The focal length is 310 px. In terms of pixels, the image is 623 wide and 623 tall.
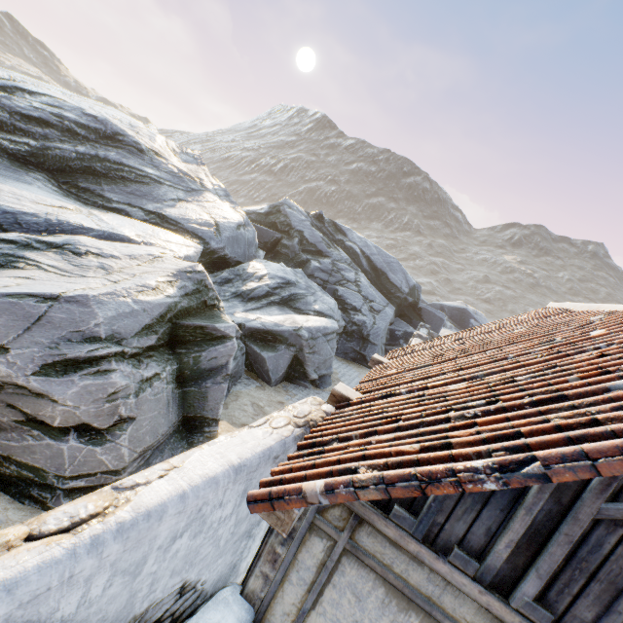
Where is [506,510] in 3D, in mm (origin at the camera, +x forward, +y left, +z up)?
(2330, -1460, -1489)

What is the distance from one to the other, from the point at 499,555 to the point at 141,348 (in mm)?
5115

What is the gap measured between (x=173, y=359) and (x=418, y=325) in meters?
19.3

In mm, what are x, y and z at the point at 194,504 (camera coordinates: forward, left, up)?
(2379, 896, -1476)

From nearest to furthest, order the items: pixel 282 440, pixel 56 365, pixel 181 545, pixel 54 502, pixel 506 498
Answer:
pixel 506 498 → pixel 181 545 → pixel 282 440 → pixel 56 365 → pixel 54 502

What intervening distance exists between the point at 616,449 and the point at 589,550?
1151 mm

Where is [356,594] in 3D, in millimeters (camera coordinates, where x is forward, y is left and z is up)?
(3068, -446, -2785)

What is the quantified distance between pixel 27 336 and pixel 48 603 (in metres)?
3.58

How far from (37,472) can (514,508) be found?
19.0 ft

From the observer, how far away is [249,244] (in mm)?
15633

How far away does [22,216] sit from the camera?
24.1 feet

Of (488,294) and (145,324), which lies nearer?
(145,324)

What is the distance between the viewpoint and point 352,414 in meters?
3.82

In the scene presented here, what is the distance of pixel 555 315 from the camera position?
639 cm

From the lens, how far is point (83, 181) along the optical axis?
11.3 meters

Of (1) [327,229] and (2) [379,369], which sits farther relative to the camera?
(1) [327,229]

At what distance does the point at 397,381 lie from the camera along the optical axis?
4.88 meters

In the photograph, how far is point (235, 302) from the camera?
40.4 ft

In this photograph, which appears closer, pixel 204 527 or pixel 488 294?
pixel 204 527

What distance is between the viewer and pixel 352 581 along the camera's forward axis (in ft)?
10.1

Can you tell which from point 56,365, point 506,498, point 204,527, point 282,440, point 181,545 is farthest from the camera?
point 56,365

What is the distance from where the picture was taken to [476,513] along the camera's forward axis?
241cm

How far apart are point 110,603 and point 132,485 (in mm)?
751
